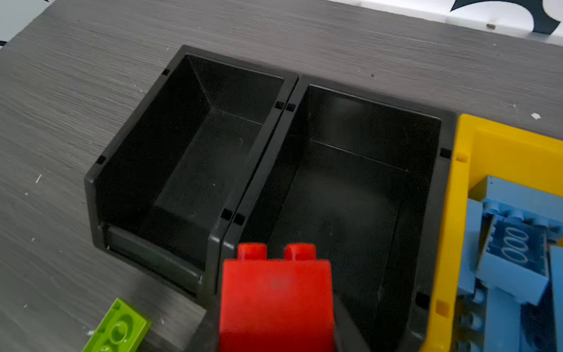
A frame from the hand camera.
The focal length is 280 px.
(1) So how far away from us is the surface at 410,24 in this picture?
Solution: 0.359 meters, roughly.
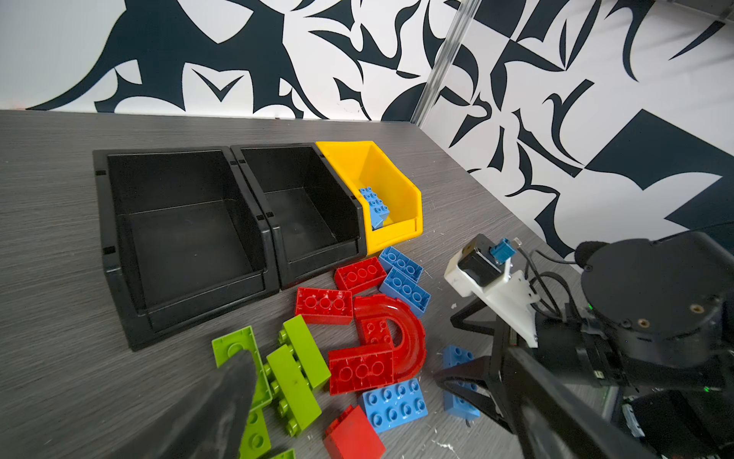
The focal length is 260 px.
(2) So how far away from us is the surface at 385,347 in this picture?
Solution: 0.273 meters, roughly.
